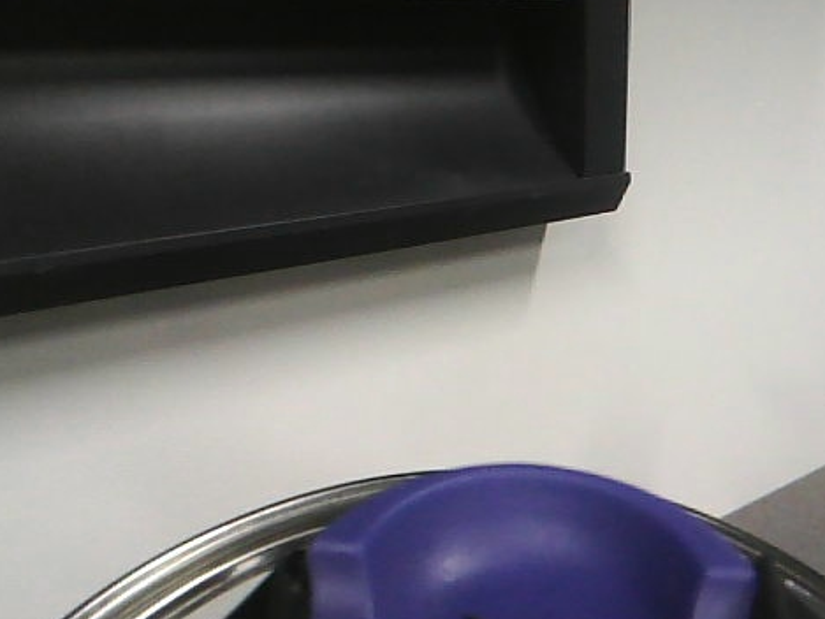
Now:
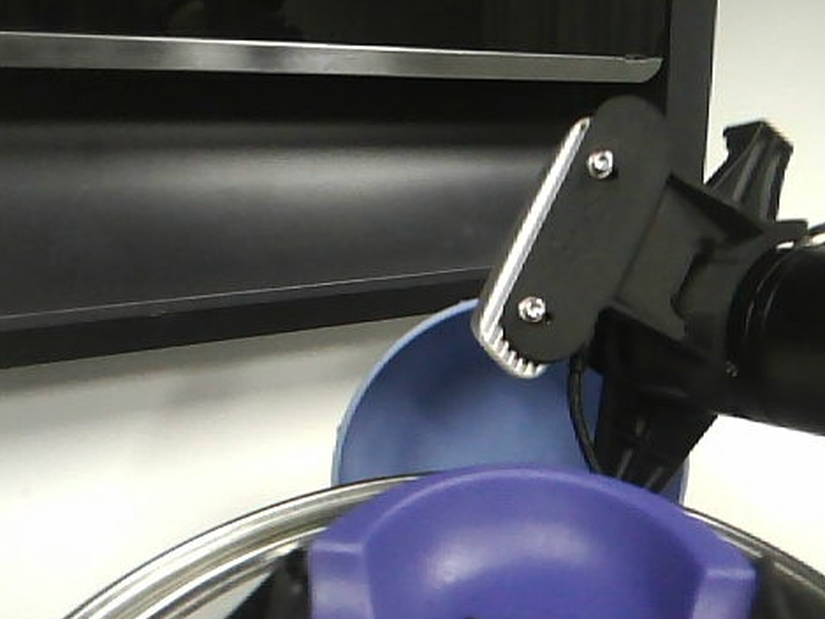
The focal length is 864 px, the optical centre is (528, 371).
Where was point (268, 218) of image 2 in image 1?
[157, 158]
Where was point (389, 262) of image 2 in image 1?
[299, 203]
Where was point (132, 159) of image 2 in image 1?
out of view
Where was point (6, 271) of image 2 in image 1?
out of view
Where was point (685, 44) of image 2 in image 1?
out of view
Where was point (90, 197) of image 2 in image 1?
out of view
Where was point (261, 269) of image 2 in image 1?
[154, 216]
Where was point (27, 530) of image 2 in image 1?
out of view
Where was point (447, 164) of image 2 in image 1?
[355, 92]
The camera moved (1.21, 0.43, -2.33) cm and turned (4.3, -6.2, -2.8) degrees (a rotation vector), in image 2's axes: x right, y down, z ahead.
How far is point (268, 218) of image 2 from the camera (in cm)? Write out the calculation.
Same point in image 1: (157, 158)
Lens distortion: small
With the camera's turn undone = (157, 158) rotated by (-4.3, 6.2, 2.8) degrees = (277, 218)
Parallax in x = 277 - 268 = 9 px, too small to triangulate
Estimated depth ~ 42.8 cm
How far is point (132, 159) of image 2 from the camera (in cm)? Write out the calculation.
Same point in image 1: out of view, so can't triangulate
Estimated depth ~ 40.0 cm
